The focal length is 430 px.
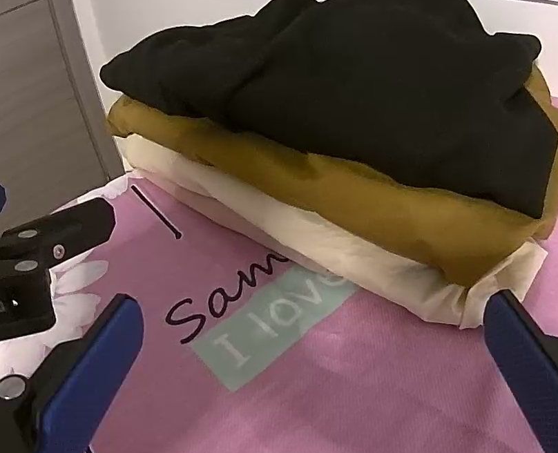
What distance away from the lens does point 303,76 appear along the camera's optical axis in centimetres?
23.1

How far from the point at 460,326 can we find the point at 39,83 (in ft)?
4.137

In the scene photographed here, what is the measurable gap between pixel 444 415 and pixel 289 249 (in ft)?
0.455

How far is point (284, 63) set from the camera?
0.242 metres

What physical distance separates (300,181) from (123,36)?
99.0cm

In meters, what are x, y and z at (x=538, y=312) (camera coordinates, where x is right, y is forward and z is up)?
(0.145, 0.208, -0.052)

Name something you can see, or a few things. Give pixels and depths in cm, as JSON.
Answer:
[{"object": "black garment", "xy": [364, 92], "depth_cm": 20.8}]

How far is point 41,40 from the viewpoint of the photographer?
1.022 m

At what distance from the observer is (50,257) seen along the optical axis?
0.127 meters

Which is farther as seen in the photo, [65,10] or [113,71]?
[65,10]

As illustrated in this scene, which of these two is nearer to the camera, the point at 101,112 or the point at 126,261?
the point at 126,261

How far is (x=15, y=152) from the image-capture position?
3.502ft

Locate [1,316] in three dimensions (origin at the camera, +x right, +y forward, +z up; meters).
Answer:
(-0.077, 0.099, -0.027)

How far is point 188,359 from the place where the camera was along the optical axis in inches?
9.35

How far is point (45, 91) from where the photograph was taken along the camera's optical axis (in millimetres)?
1088

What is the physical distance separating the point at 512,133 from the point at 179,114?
230 millimetres

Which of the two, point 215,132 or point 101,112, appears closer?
point 215,132

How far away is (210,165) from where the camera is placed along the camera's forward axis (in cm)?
28.9
